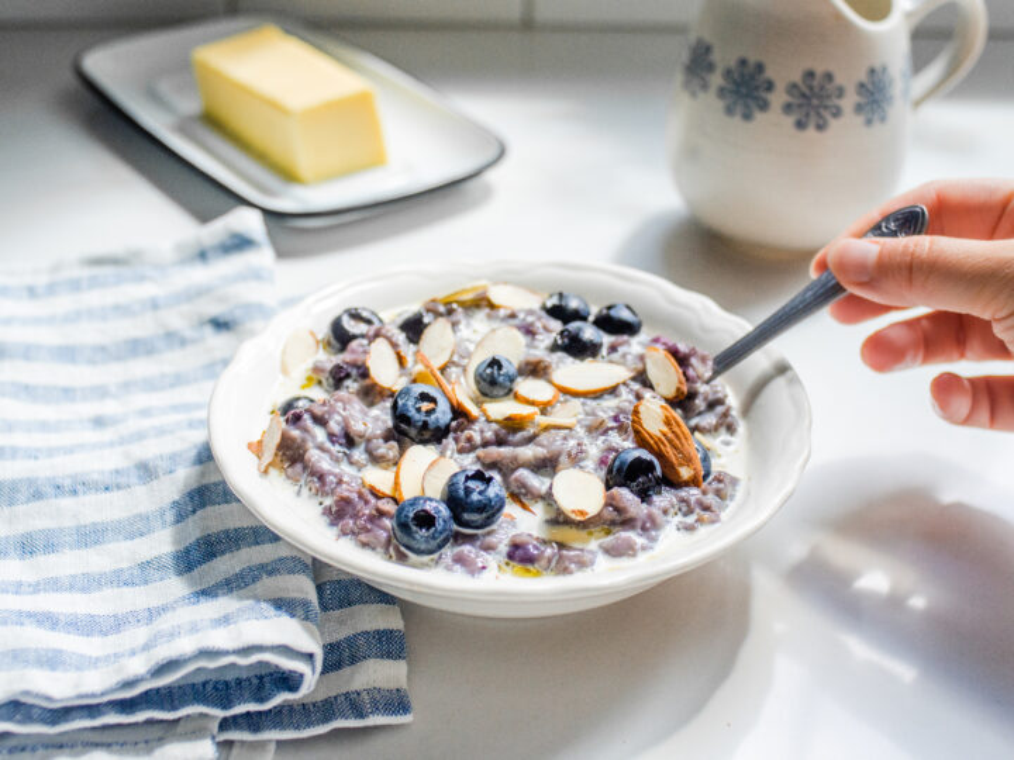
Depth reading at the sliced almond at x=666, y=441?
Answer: Roughly 38.7 centimetres.
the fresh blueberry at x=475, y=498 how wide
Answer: Roughly 1.5 centimetres.
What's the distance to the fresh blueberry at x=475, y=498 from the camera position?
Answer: Roughly 36.8 centimetres.
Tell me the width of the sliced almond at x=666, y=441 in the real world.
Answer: Roughly 1.1 centimetres.
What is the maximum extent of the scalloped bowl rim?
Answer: Roughly 14.2 centimetres.
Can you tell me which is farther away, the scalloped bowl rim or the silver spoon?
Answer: The silver spoon.
